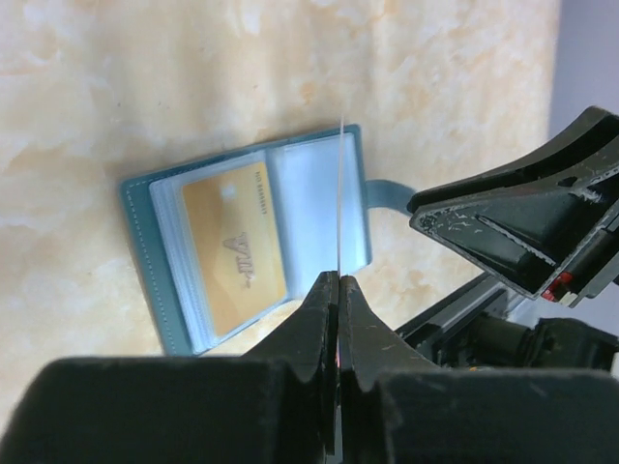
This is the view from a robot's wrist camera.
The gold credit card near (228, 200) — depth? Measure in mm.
~219 millimeters
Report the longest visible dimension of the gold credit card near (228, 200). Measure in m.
~0.08 meters
